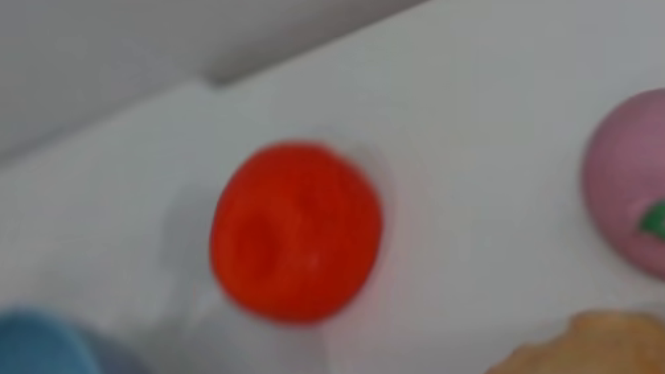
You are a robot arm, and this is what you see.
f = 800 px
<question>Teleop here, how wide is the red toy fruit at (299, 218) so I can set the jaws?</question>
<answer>0.080 m</answer>
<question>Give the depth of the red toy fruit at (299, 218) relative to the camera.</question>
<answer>0.364 m</answer>
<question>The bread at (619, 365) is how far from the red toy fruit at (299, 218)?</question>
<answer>0.162 m</answer>
